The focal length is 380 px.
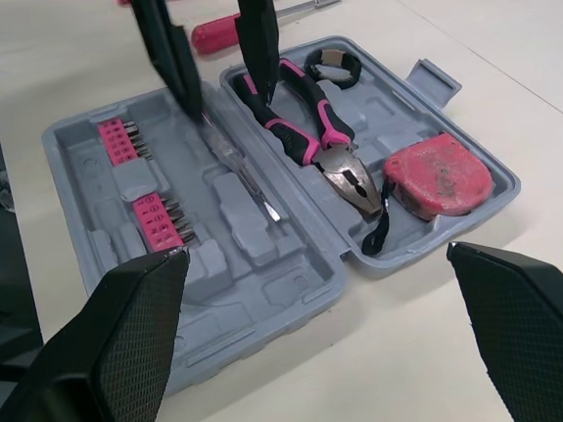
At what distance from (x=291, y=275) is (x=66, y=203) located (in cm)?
13.9

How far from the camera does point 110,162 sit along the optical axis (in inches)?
10.41

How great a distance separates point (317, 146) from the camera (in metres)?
0.252

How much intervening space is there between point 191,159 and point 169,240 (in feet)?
0.261

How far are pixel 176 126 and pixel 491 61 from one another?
29.9 centimetres

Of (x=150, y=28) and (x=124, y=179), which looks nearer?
(x=150, y=28)

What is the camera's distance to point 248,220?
22.4 cm

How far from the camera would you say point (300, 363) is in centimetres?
19.7

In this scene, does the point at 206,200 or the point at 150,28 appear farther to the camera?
the point at 206,200

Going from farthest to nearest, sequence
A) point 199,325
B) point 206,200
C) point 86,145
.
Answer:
point 86,145 → point 206,200 → point 199,325

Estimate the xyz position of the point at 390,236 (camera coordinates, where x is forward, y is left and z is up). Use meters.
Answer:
(0.234, -0.066, -0.015)

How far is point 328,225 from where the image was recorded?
0.218 metres

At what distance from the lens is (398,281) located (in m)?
0.228

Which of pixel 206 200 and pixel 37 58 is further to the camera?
pixel 37 58

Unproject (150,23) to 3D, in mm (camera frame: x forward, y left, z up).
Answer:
(199, 68, 97)

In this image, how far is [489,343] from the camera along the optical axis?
0.273 feet

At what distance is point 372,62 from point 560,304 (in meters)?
0.287

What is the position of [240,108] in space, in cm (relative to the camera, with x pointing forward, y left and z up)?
(27.9, 3.0, 7.4)

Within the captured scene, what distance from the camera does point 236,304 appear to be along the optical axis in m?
0.205

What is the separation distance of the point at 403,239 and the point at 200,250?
122 millimetres

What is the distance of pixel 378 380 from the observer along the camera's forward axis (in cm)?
19.5

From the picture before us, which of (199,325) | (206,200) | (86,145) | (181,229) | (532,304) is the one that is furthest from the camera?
(86,145)

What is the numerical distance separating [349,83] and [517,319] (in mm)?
268
